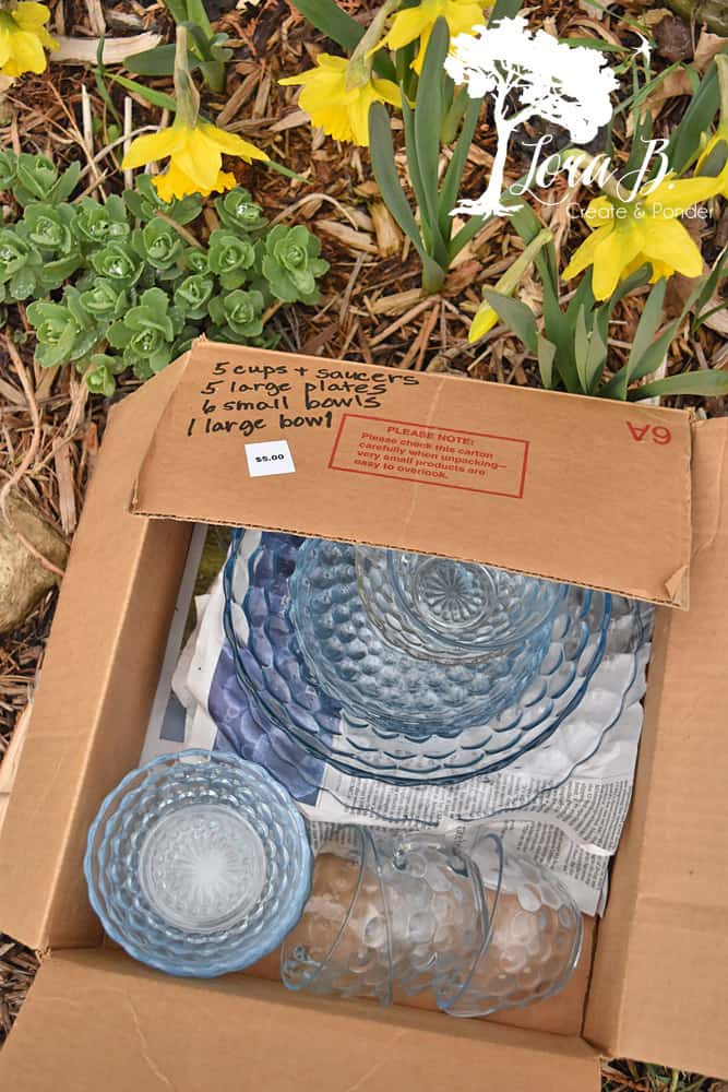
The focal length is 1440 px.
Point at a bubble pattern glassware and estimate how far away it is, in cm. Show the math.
Pixel: (365, 738)
Edges: (230, 647), (607, 722)
Span in pixels = sqrt((607 - 230)^2 + (722 - 647)^2) = 384 px
True span ≈ 24.4 cm
Depth = focal length * true span / span in pixels = 1440 * 24.4 / 384 = 91.5 cm
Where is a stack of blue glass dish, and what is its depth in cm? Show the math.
Pixel: (414, 660)
Edges: (227, 630), (627, 689)
Span in pixels = sqrt((627 - 227)^2 + (689 - 630)^2) = 404 px
True span ≈ 25.8 cm
Depth = focal length * true span / span in pixels = 1440 * 25.8 / 404 = 92.0 cm
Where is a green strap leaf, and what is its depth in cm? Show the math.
Pixel: (430, 132)
Edges: (434, 259), (441, 16)
Span in pixels = sqrt((441 - 434)^2 + (259 - 16)^2) = 243 px
True span ≈ 14.2 cm
Depth = focal length * true span / span in pixels = 1440 * 14.2 / 243 = 84.1 cm
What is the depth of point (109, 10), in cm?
106.9
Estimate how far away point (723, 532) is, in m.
0.857
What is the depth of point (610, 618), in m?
0.929
